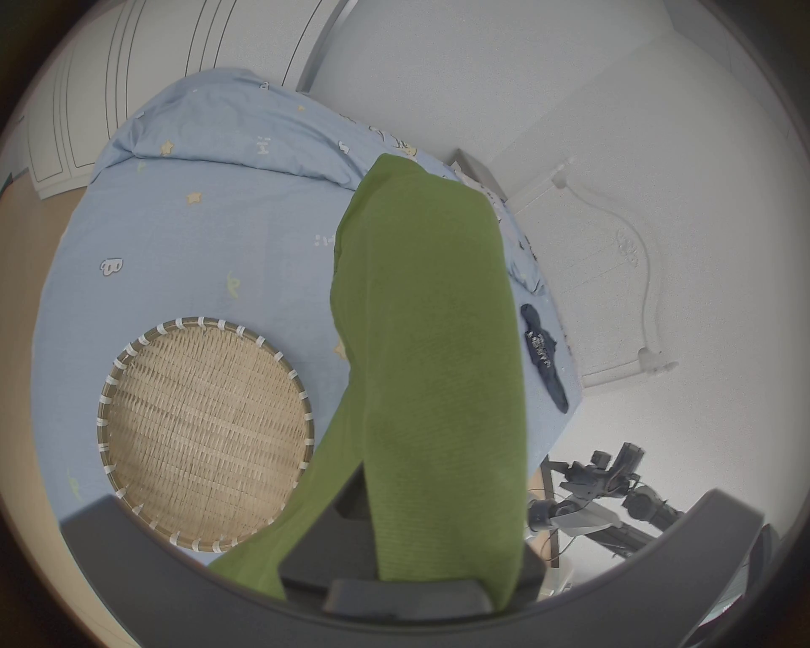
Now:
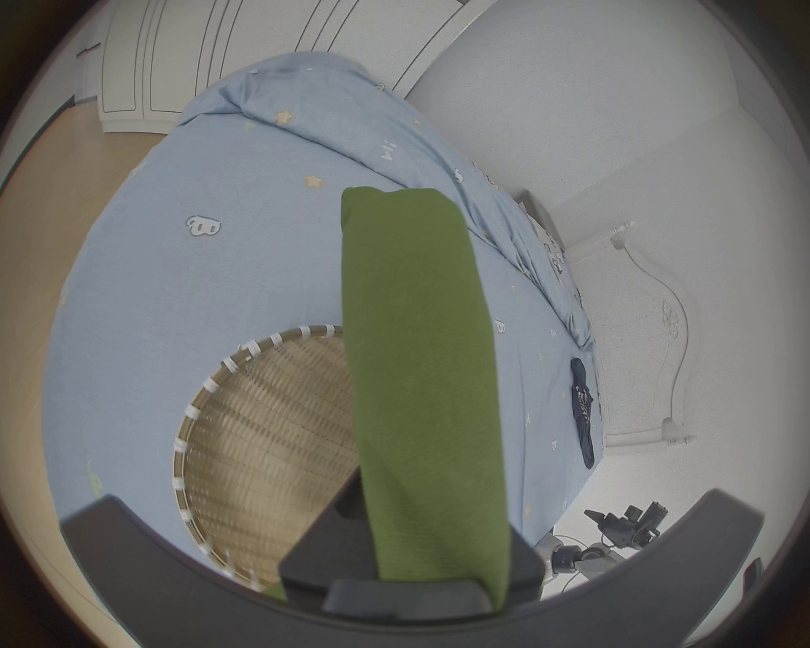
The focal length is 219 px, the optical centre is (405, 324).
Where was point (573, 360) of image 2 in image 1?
[523, 306]
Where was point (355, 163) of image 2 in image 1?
[235, 166]
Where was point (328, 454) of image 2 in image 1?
[223, 430]
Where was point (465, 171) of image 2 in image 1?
[354, 141]
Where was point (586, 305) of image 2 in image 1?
[537, 251]
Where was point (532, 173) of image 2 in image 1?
[459, 130]
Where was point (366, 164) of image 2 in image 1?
[246, 164]
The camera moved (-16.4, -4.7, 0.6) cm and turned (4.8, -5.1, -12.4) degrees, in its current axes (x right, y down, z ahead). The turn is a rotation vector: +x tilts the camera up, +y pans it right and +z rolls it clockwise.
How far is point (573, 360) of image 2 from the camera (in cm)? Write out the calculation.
Same point in image 1: (523, 306)
Lens distortion: too large to triangulate
Depth by eye ≈ 82.2 cm
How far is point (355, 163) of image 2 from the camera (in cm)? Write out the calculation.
Same point in image 1: (235, 166)
Lens distortion: too large to triangulate
Depth by eye ≈ 41.2 cm
